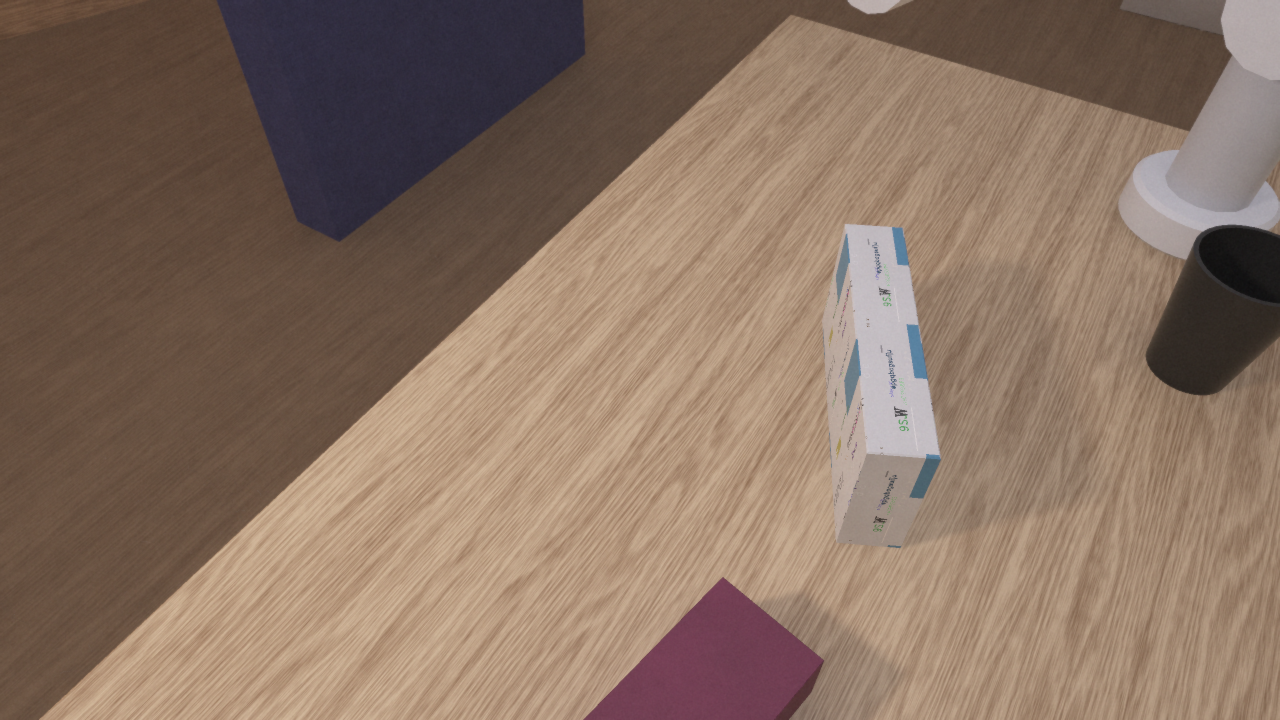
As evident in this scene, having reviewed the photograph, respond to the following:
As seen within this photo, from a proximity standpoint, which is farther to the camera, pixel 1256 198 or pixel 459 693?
pixel 1256 198

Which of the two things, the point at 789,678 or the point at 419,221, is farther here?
the point at 419,221

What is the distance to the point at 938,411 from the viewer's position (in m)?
0.559

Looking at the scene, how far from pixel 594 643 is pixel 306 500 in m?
0.192

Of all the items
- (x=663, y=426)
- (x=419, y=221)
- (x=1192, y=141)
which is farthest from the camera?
(x=419, y=221)

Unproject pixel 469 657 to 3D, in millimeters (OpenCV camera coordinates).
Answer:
(-88, 153, 450)

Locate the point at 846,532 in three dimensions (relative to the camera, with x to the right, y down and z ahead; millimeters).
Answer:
(115, 96, 485)

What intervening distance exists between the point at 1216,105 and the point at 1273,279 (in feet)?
0.459

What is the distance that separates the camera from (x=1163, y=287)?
0.636 m

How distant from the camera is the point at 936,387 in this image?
0.572 metres

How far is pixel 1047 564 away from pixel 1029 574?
13 millimetres

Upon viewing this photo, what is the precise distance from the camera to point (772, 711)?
0.393 meters

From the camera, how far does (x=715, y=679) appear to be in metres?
0.402

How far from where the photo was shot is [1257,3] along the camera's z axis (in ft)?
1.778

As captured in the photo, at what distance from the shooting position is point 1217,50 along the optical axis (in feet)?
7.508

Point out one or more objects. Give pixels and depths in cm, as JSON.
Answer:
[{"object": "cup", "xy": [1216, 314], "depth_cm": 51.7}]

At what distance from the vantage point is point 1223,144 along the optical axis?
0.608m

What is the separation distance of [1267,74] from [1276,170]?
0.223 m
